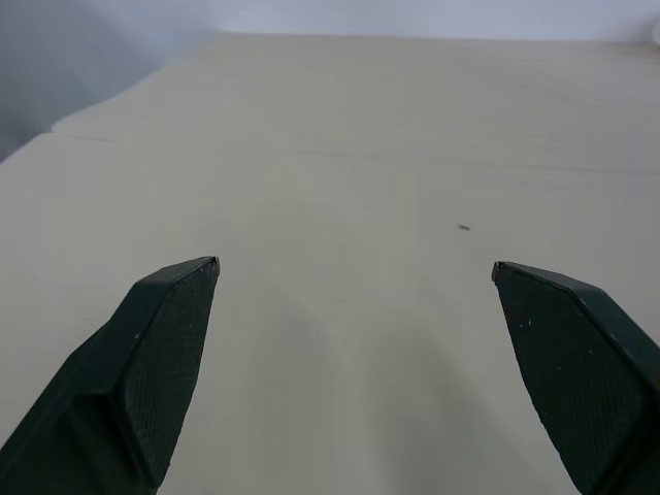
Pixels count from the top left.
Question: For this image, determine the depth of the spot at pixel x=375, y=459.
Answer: 4.7 in

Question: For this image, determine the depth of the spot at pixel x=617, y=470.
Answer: 2.4 in

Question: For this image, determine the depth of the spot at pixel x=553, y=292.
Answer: 3.1 in

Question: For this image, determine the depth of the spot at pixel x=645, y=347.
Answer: 2.5 in

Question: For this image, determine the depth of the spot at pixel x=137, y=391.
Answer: 2.4 in

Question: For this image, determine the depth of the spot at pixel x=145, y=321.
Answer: 2.6 in

